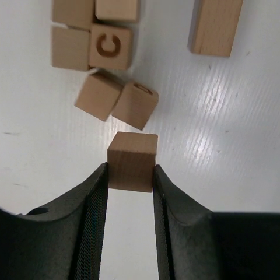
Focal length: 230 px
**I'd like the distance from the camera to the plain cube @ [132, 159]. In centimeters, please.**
13.8 cm

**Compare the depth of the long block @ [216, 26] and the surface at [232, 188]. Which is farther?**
the surface at [232, 188]

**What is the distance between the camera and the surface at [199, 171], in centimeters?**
24.0 cm

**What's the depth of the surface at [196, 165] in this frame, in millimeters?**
238 mm

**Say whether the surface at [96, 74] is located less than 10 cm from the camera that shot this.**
no

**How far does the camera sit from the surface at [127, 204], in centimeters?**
8.3 cm

